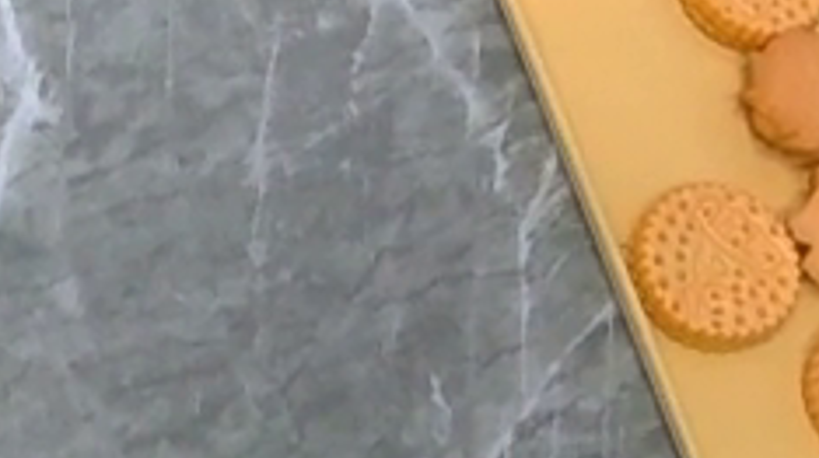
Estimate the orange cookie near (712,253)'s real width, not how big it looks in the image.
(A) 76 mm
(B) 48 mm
(B) 48 mm
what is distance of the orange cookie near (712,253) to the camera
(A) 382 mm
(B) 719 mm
(A) 382 mm
